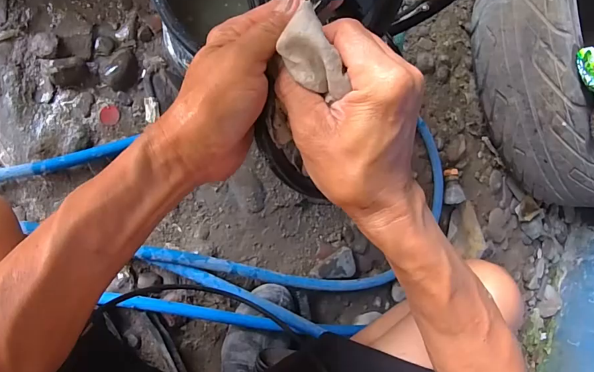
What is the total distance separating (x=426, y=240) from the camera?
0.248 meters

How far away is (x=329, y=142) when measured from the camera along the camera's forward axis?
0.220 m

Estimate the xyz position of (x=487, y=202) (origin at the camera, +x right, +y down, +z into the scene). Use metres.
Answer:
(0.433, 0.035, 0.849)

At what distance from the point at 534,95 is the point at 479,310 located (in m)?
0.557

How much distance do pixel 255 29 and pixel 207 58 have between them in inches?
1.33

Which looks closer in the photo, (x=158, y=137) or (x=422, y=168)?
(x=158, y=137)

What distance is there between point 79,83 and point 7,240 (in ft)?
1.146

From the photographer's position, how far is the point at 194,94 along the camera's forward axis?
0.690ft

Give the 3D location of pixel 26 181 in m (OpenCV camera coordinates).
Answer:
(-0.354, -0.007, 0.450)

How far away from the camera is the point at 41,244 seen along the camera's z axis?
187 mm

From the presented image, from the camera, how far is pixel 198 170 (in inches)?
9.01

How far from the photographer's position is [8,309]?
169mm

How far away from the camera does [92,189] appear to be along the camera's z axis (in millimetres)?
201

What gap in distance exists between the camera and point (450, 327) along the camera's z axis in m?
0.266

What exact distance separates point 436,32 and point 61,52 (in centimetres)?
71.3

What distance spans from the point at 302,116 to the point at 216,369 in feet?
1.612

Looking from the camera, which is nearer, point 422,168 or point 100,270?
point 100,270

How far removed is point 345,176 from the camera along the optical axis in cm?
22.1

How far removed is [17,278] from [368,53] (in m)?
0.225

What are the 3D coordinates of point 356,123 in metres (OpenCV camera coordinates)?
(0.032, -0.032, 0.210)
